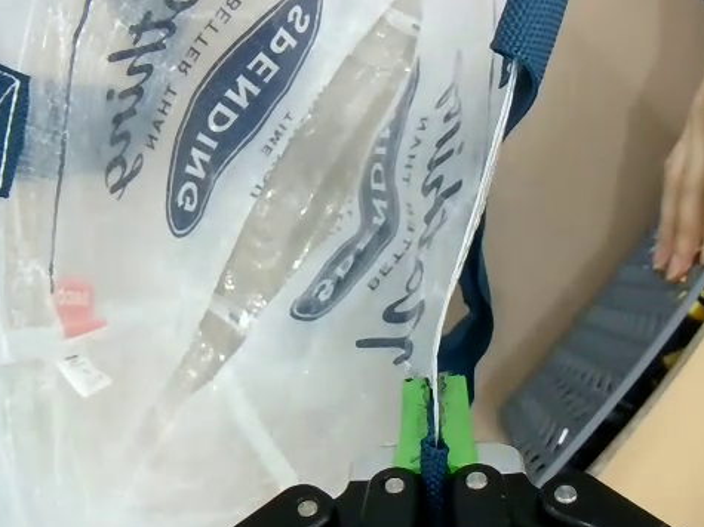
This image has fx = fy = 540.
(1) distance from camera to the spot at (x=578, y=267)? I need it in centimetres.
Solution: 34.5 centimetres
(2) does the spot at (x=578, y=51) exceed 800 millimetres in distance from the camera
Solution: no
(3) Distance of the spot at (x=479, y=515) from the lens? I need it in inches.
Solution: 3.3 inches
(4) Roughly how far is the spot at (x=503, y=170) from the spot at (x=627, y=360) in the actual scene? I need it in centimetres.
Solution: 15.4 centimetres
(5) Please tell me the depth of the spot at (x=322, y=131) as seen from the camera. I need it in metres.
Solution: 0.299 metres
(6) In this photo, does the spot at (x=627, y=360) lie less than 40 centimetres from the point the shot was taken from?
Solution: yes
